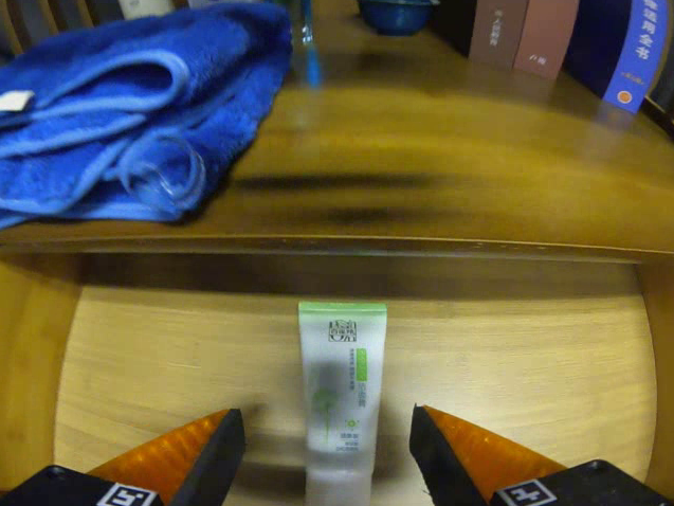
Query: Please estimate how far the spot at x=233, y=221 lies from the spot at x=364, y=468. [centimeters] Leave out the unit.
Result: 17.0
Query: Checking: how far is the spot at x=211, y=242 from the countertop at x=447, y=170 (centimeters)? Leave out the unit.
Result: 9.7
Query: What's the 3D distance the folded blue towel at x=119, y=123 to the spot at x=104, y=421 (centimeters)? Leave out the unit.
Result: 22.4
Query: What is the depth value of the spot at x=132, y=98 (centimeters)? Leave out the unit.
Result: 10.1
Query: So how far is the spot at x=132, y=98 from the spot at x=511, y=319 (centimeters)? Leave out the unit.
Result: 25.8
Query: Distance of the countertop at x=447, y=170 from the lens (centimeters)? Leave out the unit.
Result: 13.3
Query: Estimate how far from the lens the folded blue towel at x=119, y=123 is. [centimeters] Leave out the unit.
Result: 10.0
